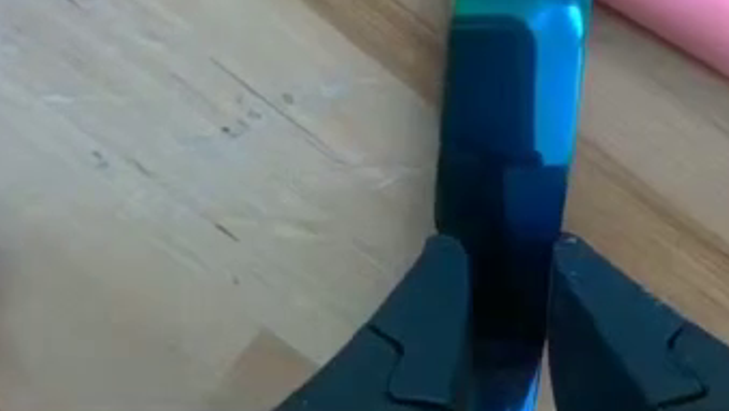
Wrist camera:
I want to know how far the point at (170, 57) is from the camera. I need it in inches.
approximately 3.6 in
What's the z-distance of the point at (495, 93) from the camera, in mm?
approximately 87 mm
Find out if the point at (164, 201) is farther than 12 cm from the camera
no
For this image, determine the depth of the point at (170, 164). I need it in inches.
approximately 3.7 in
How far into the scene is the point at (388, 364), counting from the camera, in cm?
approximately 6.9 cm
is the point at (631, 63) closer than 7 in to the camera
yes
